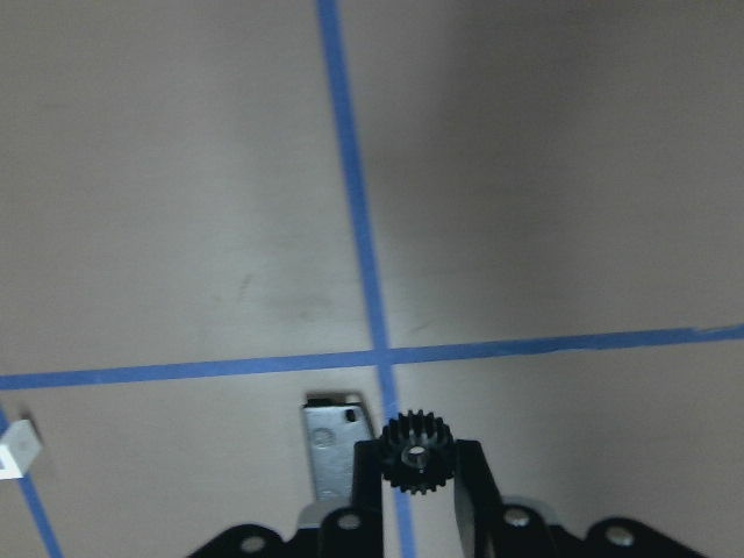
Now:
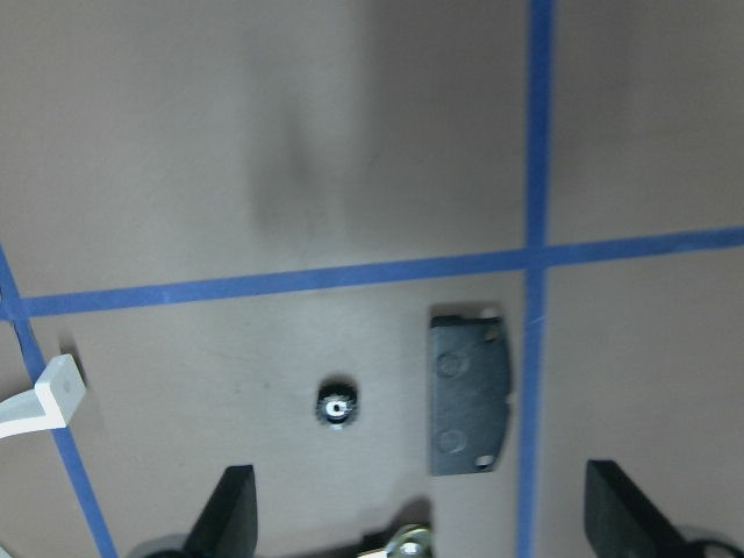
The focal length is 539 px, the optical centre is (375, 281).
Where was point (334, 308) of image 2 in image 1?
[229, 391]
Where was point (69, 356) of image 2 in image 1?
[26, 421]
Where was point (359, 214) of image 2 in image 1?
[244, 322]
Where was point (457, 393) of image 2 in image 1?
[328, 461]
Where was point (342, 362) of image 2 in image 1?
[239, 432]
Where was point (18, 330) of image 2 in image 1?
out of view
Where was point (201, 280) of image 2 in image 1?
[126, 368]
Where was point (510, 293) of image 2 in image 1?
[367, 383]
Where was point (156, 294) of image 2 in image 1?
[92, 377]
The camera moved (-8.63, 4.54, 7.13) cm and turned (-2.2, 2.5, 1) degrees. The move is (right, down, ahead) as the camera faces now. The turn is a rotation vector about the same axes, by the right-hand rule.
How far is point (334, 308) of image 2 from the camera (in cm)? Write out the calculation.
In image 1: (229, 391)
Lens distortion: small
Corrected for the turn = (229, 391) rotated by (2.2, -2.5, -1) degrees = (206, 374)
Shift in x = 206 - 334 = -128 px
Pixels from centre = 206 - 375 = -169 px
Depth = (focal length × move right - pixels from centre × move ahead) / shift = (539 × (-8.63) - (-169) × 7.13) / (-128) = (-4651.57 - (-1204.97)) / (-128) = -3446.6 / (-128) = 26.9 cm
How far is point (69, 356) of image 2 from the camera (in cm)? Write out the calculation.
In image 1: (26, 421)
Lens distortion: small
Corrected for the turn = (26, 421) rotated by (2.2, -2.5, -1) degrees = (-2, 409)
Shift in x = -2 - 69 = -71 px
Pixels from centre = -2 - 375 = -377 px
Depth = (focal length × move right - pixels from centre × move ahead) / shift = (539 × (-8.63) - (-377) × 7.13) / (-71) = (-4651.57 - (-2688.01)) / (-71) = -1963.56 / (-71) = 27.7 cm
